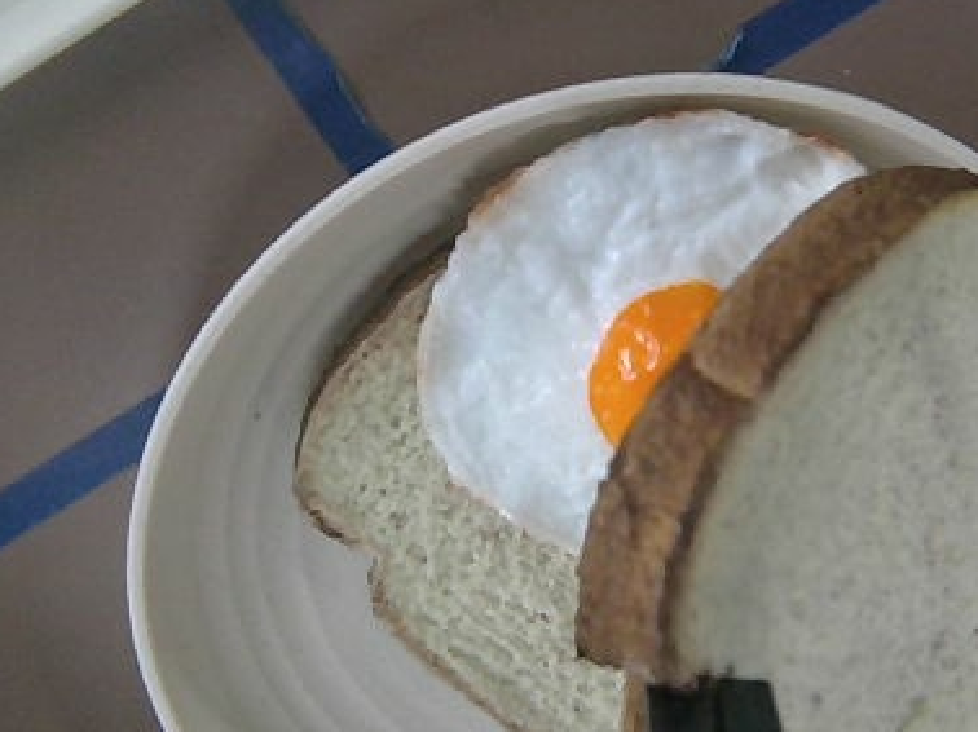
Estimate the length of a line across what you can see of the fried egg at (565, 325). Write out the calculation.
True size ~ 8.2 cm
Opposite edges: (451, 477), (726, 112)
Size in pixels = sqrt((726 - 451)**2 + (477 - 112)**2) = 457 px
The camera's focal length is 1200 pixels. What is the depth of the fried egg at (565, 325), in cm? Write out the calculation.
Depth = focal length * true size / size in pixels = 1200 * 8.2 / 457 = 21.5 cm
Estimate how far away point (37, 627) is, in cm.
24.6
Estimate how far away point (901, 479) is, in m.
0.17
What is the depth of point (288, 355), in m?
0.21
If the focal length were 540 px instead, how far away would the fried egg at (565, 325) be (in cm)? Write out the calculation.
Depth = focal length * true size / size in pixels = 540 * 8.2 / 457 = 9.7 cm
